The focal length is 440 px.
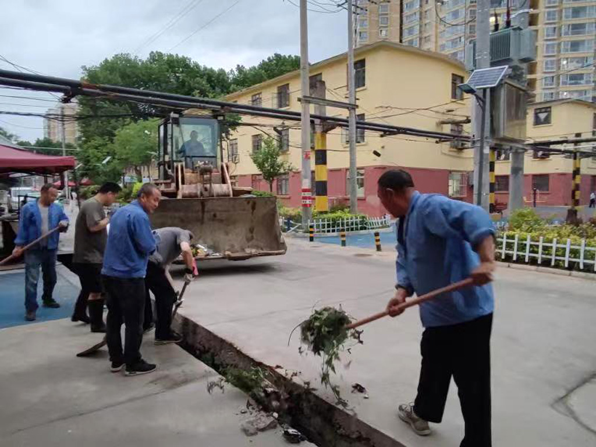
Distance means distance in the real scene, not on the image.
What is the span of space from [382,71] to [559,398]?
20759 mm

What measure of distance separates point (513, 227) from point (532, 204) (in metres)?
22.0

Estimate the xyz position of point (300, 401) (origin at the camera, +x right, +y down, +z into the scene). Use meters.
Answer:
(0.02, 1.37, 3.42)

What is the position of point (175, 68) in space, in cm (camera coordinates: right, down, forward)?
(-1060, -1337, 3838)

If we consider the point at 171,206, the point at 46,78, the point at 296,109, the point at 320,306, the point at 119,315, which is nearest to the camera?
the point at 119,315

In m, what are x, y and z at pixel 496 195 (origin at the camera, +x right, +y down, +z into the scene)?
(13.77, -1.96, 30.73)

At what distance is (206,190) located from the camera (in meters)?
8.97

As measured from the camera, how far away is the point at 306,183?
14.9m

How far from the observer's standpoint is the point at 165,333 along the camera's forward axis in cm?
463

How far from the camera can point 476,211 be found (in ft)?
7.27

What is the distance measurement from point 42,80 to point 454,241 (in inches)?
466

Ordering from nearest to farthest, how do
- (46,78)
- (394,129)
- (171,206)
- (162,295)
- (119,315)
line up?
(119,315) → (162,295) → (171,206) → (46,78) → (394,129)

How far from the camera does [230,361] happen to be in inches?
170

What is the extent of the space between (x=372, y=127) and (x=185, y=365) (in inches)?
601

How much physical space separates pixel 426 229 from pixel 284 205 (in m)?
25.9

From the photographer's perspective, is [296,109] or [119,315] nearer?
[119,315]

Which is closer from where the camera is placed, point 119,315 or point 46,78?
point 119,315

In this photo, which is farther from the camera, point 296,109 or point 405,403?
point 296,109

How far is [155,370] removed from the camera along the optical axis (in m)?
3.92

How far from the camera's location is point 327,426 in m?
3.17

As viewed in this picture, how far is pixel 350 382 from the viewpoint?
138 inches

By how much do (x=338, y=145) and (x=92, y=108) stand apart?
1679 cm

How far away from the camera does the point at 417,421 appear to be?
9.06 ft
